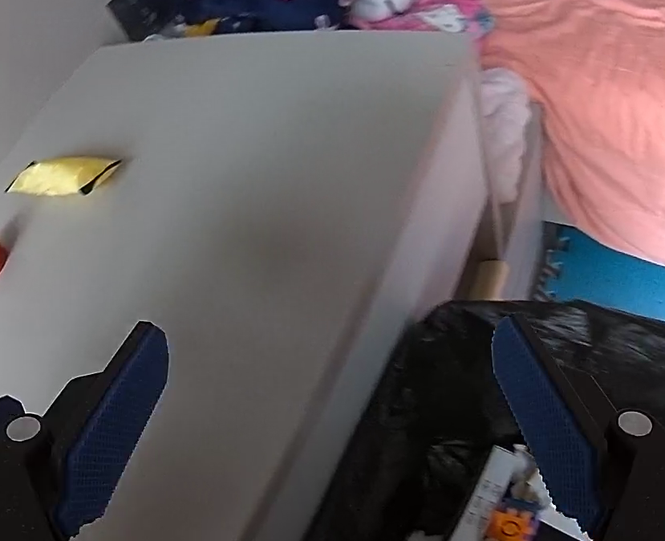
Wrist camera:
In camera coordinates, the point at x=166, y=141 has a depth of 37.4 cm.
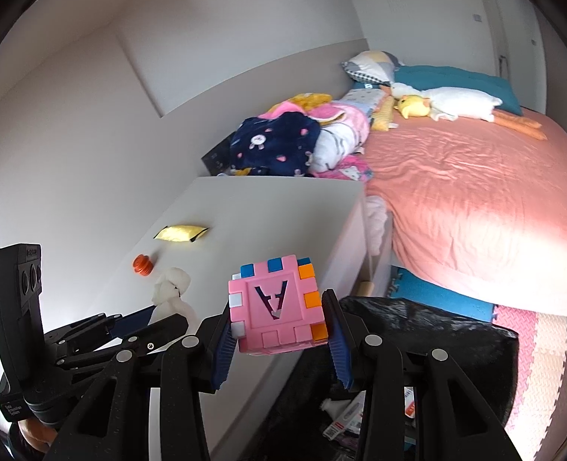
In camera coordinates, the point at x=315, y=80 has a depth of 107.0 cm.
